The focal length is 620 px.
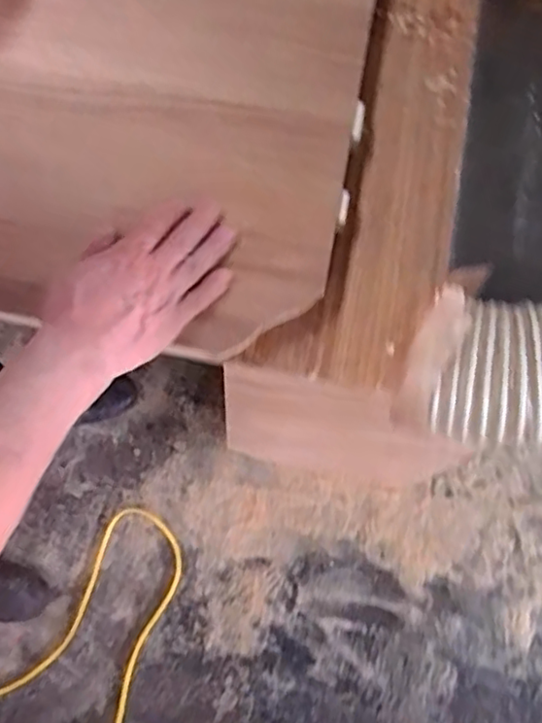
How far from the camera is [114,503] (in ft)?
4.115

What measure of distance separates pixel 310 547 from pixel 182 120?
946 mm

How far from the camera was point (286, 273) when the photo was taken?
51.2cm

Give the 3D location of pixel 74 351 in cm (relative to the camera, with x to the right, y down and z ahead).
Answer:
(-13.5, -0.8, 41.5)

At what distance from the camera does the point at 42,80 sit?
0.518 meters

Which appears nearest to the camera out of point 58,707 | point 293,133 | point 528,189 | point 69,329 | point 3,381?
point 3,381

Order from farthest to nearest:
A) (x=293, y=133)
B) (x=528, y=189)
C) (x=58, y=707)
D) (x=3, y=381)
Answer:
(x=58, y=707) > (x=528, y=189) > (x=293, y=133) > (x=3, y=381)

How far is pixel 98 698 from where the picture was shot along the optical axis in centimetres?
121.2

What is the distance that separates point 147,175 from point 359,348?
0.784ft

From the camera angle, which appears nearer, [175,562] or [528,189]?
[528,189]

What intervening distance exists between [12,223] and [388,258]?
13.12 inches

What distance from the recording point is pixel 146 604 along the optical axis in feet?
4.109

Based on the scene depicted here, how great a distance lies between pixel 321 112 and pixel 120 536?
0.989 metres

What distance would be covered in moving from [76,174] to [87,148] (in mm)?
26

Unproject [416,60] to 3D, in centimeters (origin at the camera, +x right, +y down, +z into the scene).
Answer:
(14.0, -29.1, 57.5)

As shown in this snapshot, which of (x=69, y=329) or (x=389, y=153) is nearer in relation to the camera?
(x=69, y=329)

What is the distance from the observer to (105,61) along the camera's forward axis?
53.2cm

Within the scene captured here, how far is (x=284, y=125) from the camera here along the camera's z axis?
0.523 metres

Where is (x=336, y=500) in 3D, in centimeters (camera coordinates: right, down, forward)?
(12.7, 27.0, 126.8)

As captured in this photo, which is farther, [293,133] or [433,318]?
[293,133]

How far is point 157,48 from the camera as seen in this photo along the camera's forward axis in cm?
53.9

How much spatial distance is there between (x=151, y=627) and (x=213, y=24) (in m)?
1.100

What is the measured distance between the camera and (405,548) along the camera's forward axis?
127.7cm
